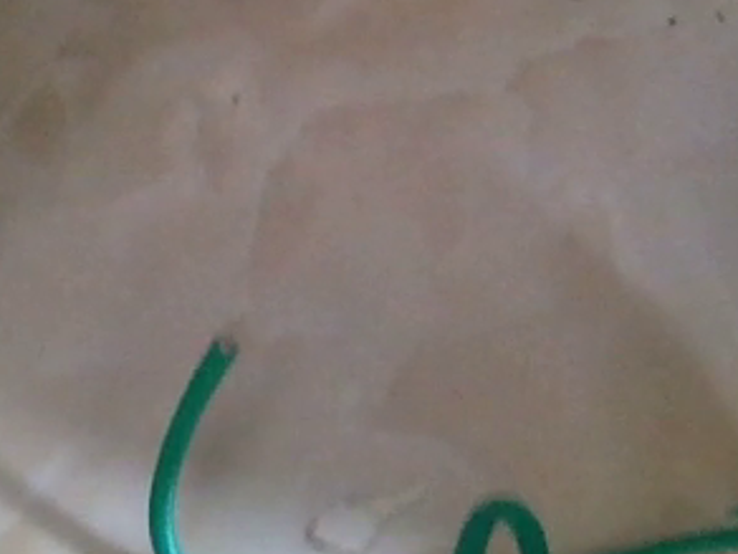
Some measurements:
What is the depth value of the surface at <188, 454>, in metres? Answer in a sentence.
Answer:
Along the camera's viewing axis, the surface at <188, 454> is 0.125 metres out.
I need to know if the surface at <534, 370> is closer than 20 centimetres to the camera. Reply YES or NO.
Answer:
YES.
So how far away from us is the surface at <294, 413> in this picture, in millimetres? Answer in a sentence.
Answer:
The surface at <294, 413> has a depth from the camera of 130 millimetres.
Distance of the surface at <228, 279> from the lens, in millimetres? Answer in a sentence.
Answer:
The surface at <228, 279> has a depth from the camera of 131 millimetres.
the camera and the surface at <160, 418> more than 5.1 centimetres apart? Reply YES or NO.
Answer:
YES.
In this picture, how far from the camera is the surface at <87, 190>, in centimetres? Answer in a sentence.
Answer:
The surface at <87, 190> is at a depth of 12.9 centimetres.
